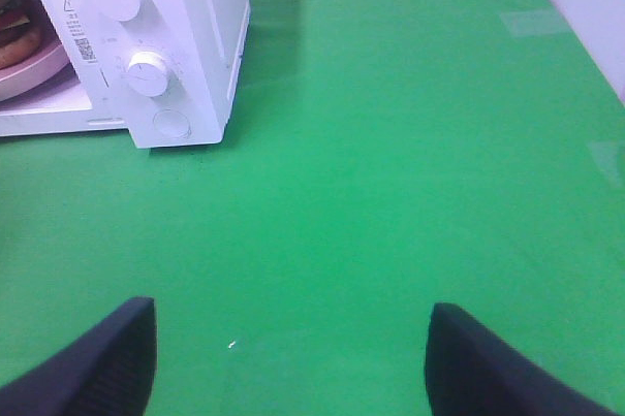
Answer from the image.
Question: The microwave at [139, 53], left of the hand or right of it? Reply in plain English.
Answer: Relative to the end effector, the microwave at [139, 53] falls on the left.

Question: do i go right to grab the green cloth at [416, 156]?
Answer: Yep

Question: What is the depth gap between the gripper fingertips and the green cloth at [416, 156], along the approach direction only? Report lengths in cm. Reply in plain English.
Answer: The along-axis distance from the fingertips to the green cloth at [416, 156] works out to 38.9 cm.

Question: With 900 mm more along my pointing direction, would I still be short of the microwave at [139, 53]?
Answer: Nope

